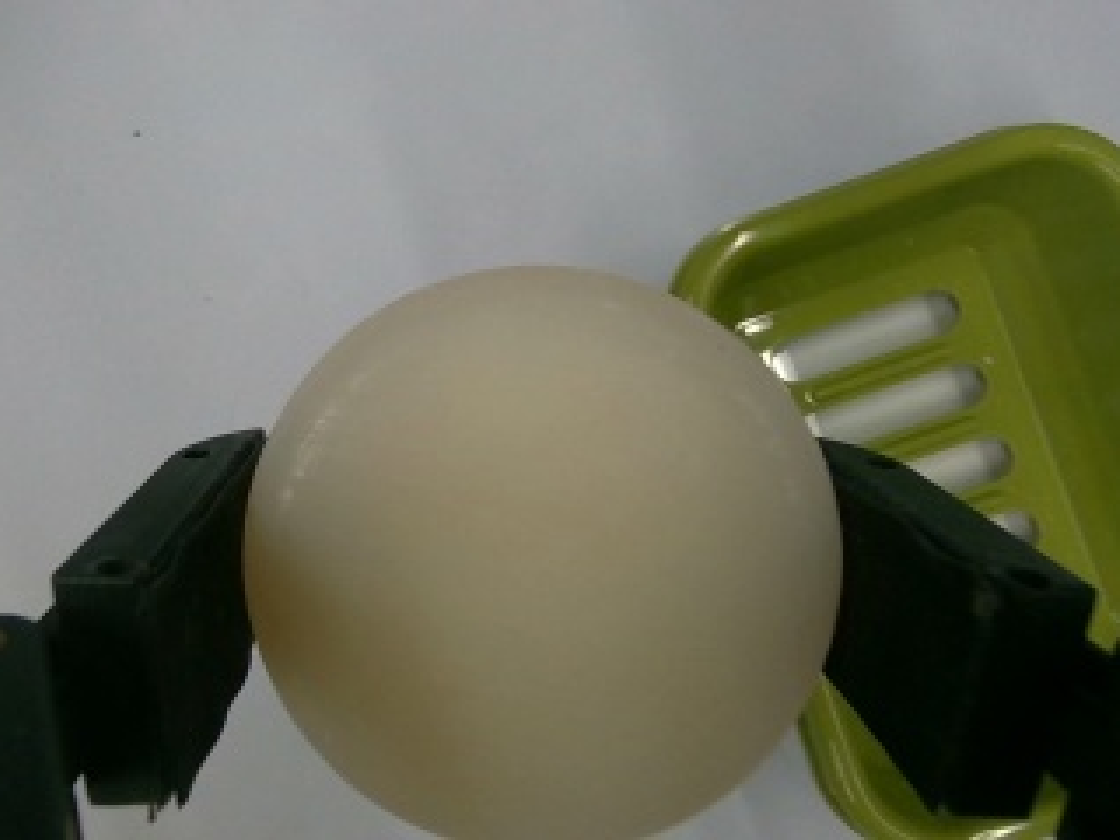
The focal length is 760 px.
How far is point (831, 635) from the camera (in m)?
0.081
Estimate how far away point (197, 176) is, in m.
0.189
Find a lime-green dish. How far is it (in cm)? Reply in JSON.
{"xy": [999, 239], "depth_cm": 16.3}
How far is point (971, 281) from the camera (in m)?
0.166
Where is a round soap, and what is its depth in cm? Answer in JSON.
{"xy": [547, 554], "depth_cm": 7.2}
